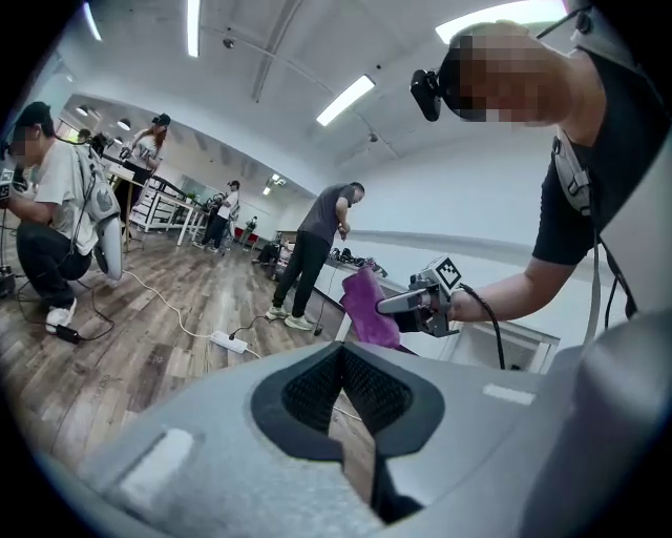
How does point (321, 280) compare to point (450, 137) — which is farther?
point (321, 280)

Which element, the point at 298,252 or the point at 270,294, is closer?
the point at 298,252

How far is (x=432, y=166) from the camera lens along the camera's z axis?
6.420 ft

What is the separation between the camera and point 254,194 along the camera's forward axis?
5.317 m

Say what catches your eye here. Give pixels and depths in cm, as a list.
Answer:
- cloth [368,307]: 29.1 cm

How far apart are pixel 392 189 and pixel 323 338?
2.478 metres

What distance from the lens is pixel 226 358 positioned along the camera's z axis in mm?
670

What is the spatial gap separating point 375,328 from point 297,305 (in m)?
1.275

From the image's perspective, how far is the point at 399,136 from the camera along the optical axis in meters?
2.142

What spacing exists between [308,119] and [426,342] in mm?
4276

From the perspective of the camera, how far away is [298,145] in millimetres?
3099

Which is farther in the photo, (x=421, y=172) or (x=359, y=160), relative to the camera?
(x=359, y=160)

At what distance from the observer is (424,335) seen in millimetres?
1561

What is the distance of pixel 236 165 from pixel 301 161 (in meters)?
3.941

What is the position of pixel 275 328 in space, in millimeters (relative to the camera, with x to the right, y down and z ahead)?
(-549, 553, 1261)

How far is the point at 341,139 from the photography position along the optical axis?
2.799 metres

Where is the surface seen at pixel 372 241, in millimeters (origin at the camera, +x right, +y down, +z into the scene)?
(572, -404, 2683)

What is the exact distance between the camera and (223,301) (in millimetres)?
1278
